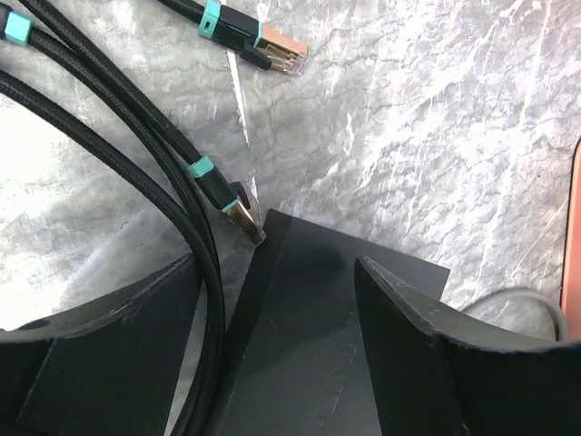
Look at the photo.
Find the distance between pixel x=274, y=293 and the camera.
Somewhere near 14.5 cm.

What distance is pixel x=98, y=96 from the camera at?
Depth: 12.6 cm.

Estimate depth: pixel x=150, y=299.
10.0 cm from the camera.

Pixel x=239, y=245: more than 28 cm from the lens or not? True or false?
False

